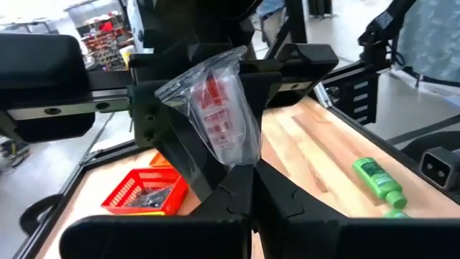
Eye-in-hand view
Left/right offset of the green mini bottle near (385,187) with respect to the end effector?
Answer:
9in to the right
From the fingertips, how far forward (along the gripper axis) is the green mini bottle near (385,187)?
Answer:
Approximately 8in
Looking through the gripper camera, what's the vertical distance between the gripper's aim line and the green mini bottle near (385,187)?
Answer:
6in down
